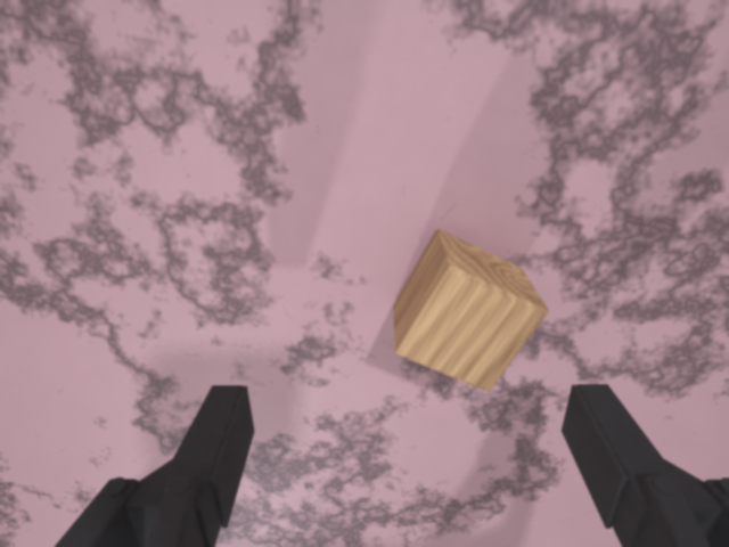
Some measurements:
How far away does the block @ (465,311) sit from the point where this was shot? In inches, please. 5.2 in
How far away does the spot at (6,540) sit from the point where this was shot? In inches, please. 8.9 in
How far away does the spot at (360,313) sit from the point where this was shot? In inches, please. 6.7 in
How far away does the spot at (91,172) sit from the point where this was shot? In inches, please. 5.9 in
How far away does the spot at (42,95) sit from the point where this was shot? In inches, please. 5.6 in
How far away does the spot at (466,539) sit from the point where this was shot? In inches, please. 8.5 in
